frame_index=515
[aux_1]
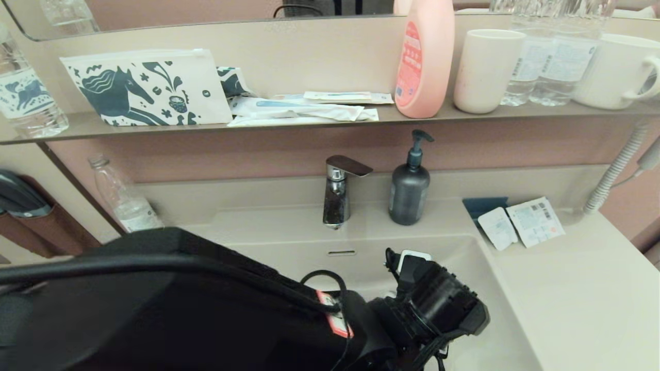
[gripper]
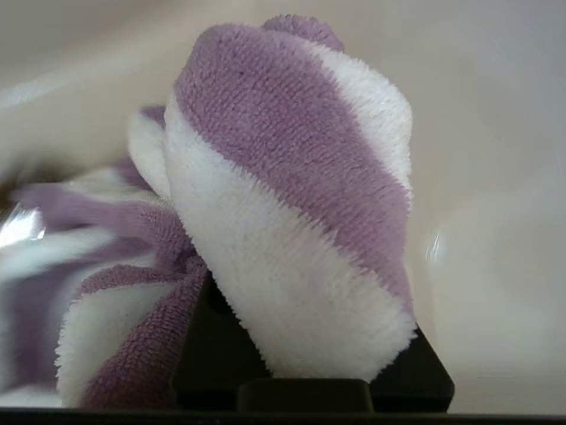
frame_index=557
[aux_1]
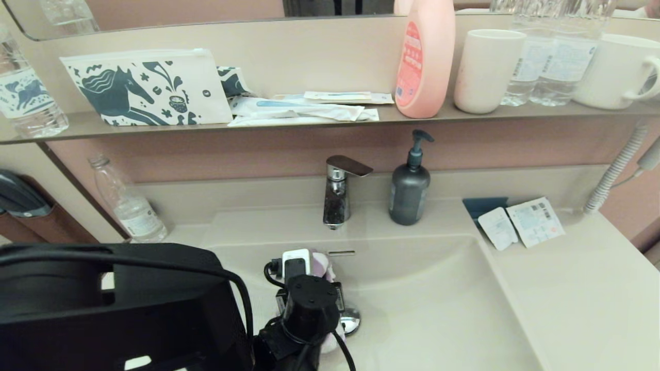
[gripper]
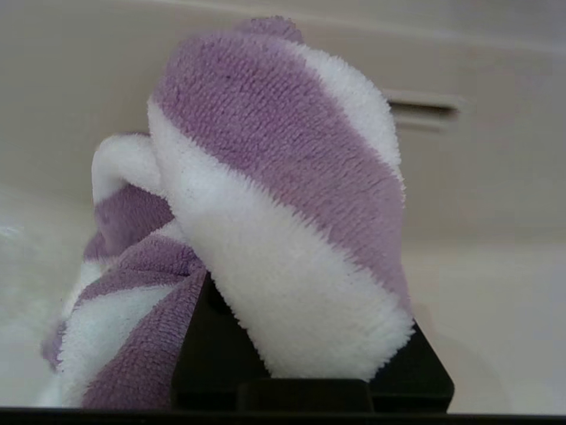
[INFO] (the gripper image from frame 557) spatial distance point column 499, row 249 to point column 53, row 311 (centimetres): 25
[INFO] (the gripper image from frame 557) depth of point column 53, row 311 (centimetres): 18
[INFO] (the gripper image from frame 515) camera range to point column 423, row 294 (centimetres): 23
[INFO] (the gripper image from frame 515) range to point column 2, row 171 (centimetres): 21
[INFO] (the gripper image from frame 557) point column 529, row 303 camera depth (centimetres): 23
